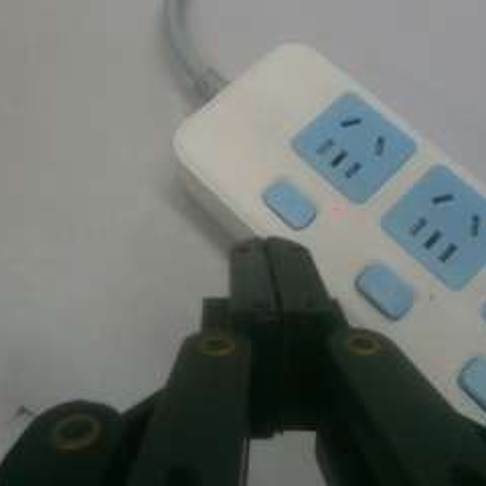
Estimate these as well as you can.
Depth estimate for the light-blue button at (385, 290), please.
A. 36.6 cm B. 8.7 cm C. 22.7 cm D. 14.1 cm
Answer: D
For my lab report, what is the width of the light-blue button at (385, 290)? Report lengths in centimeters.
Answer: 1.2 cm
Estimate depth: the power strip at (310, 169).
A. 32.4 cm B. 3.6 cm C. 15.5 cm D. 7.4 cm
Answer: C
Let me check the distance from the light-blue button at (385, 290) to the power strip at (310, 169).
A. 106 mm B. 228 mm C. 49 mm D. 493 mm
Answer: C
